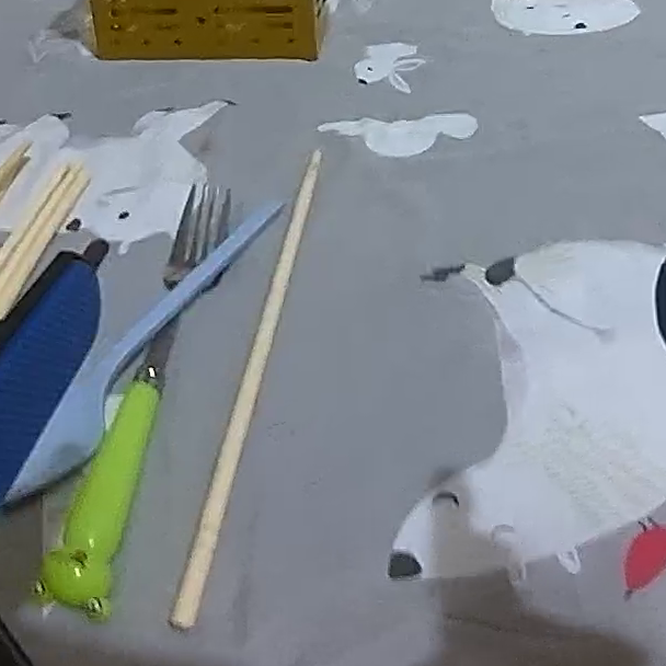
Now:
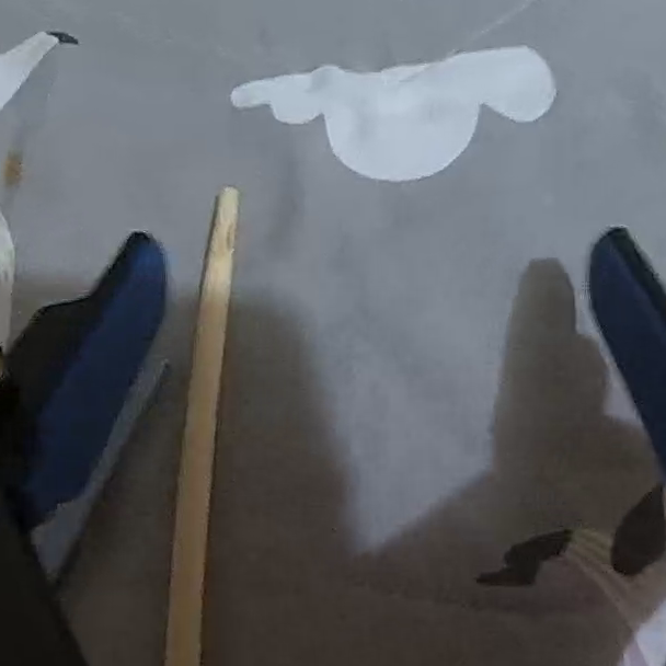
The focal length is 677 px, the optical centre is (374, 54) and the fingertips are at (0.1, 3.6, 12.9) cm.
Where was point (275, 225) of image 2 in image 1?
[337, 166]
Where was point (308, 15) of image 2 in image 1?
[356, 100]
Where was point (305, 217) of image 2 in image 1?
[350, 164]
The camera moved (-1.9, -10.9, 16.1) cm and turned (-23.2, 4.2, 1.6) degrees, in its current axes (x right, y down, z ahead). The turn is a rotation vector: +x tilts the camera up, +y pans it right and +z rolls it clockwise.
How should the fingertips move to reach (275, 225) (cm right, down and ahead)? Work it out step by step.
Match in image 1: (337, 166)
Lens distortion: small
Without the rotation = (337, 166) rotated by (23.2, -4.2, -1.6) degrees = (285, -111)
Parallax in y = -111 − 225 = -336 px
Pixels from centre = -111 − 54 = -165 px
Depth = (focal length × move down − pixels from centre × move ahead) / parallax = (677 × (-10.9) − (-165) × 16.1) / (-336) = (-7379.3 − (-2656.5)) / (-336) = -4722.8 / (-336) = 14.1 cm
Right of the camera = (x − centre x) × depth / focal length = (275 − 374) × 14.1 / 677 = -2.1 cm
Down from the camera = (y − centre y) × depth / focal length = (225 − 54) × 14.1 / 677 = 3.6 cm
From the fingertips = (right, down, depth) − fingertips = (-2.1, 3.6, 14.1) − (0.1, 3.6, 12.9) = (-2.2, 0.0, 1.2) cm
Would the fingertips close on that exact spot? maybe
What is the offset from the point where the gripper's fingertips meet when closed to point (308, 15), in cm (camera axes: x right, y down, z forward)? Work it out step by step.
Match in image 1: (356, 100)
Lens distortion: small
Without the rotation = (356, 100) rotated by (23.2, -4.2, -1.6) degrees = (300, -183)
Parallax in y = -183 − 15 = -198 px
Pixels from centre = -183 − 54 = -237 px
Depth = (focal length × move down − pixels from centre × move ahead) / parallax = (677 × (-10.9) − (-237) × 16.1) / (-198) = (-7379.3 − (-3815.7)) / (-198) = -3563.6 / (-198) = 18.0 cm
Right of the camera = (x − centre x) × depth / focal length = (308 − 374) × 18.0 / 677 = -1.8 cm
Down from the camera = (y − centre y) × depth / focal length = (15 − 54) × 18.0 / 677 = -1.0 cm
From the fingertips = (right, down, depth) − fingertips = (-1.8, -1.0, 18.0) − (0.1, 3.6, 12.9) = (-1.9, -4.6, 5.1) cm
Would the fingertips close on that exact spot? no
